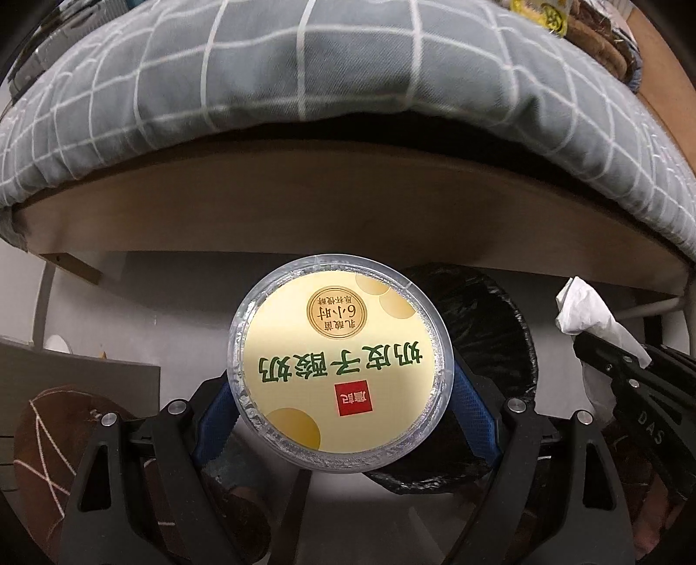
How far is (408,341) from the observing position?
0.099 m

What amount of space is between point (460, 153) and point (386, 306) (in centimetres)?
12.6

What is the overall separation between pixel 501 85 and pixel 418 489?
352mm

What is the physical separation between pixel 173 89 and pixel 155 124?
24mm

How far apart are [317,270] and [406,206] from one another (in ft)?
0.429

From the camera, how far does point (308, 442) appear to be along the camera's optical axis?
0.075 m

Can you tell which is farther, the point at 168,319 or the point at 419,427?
the point at 168,319

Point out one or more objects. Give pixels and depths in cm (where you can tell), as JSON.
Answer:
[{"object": "grey checked cover", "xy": [348, 78], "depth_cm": 8.6}, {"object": "yellow yogurt cup", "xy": [339, 370], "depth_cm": 9.0}, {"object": "bin", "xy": [491, 330], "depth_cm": 34.3}, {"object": "yellow packet", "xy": [540, 13]}]

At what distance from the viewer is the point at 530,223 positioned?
0.206 m

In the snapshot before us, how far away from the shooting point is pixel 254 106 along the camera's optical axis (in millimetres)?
99

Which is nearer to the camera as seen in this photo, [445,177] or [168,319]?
[445,177]

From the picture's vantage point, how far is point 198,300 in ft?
1.773

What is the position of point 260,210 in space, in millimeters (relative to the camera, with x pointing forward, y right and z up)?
(220, -74, 66)

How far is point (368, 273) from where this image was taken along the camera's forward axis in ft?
0.369

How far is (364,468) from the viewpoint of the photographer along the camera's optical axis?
0.074 meters

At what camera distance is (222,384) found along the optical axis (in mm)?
86

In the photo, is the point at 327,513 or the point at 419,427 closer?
the point at 419,427

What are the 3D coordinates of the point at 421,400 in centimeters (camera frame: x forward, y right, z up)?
(8.7, 2.7, -4.1)
